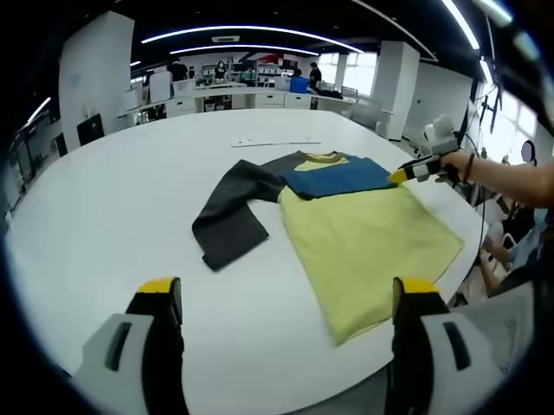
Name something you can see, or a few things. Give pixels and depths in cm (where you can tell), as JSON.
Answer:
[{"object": "thin white strip", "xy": [273, 141], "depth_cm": 55.3}, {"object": "yellow shirt", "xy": [364, 242], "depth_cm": 26.1}, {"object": "round white table", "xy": [104, 199]}, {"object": "brown collar", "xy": [316, 158], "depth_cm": 46.3}]

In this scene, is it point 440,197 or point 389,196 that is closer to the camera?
point 389,196

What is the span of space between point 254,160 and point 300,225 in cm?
23.5

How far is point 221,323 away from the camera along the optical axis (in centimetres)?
15.5

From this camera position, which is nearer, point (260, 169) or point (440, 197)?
point (260, 169)

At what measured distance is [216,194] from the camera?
30.9 cm

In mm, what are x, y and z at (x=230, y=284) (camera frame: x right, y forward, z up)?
(-65, 195, -95)

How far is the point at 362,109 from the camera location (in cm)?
242.8

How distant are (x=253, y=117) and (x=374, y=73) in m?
4.949

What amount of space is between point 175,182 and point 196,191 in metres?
0.069

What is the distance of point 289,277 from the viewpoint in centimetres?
21.1

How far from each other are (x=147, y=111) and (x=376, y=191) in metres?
2.827

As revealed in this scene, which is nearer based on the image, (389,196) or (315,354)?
(315,354)

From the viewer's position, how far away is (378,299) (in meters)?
0.187

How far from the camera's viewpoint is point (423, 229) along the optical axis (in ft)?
0.967

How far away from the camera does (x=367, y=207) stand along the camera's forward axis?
32.7cm

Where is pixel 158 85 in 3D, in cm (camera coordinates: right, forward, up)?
(-144.3, 136.3, 135.4)

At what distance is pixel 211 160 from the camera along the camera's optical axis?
0.425 metres
